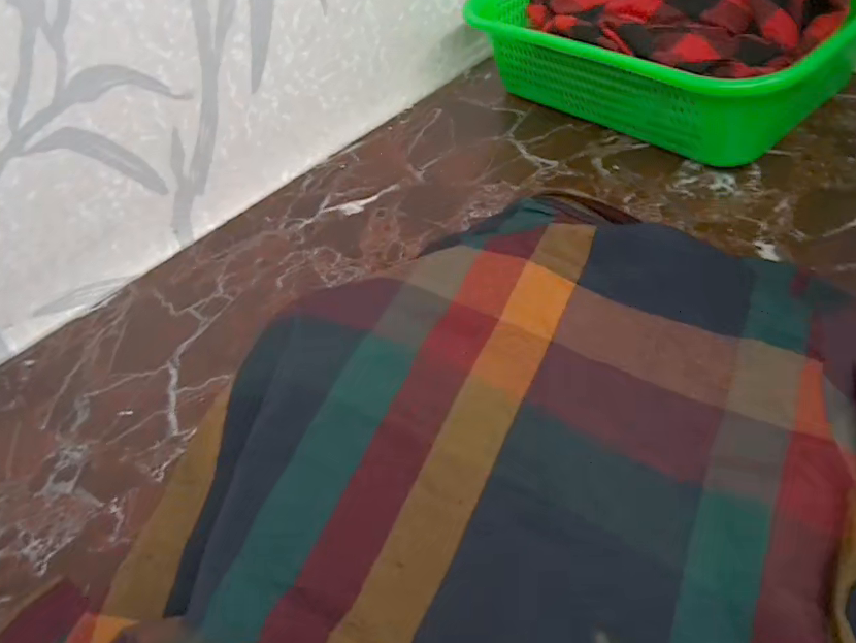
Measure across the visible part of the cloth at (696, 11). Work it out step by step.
Actual size ≈ 30.4 cm
Endpoints: (529, 21), (848, 3)
Size in pixels = sqrt((848 - 529)^2 + (21 - 3)^2) = 320 px
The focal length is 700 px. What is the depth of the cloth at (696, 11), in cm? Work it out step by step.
Depth = focal length * actual size / size in pixels = 700 * 30.4 / 320 = 66.5 cm
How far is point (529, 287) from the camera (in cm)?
48.0
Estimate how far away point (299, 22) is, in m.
0.749
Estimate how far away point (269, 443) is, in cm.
40.9
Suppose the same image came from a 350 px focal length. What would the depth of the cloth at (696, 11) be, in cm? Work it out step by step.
Depth = focal length * actual size / size in pixels = 350 * 30.4 / 320 = 33.2 cm
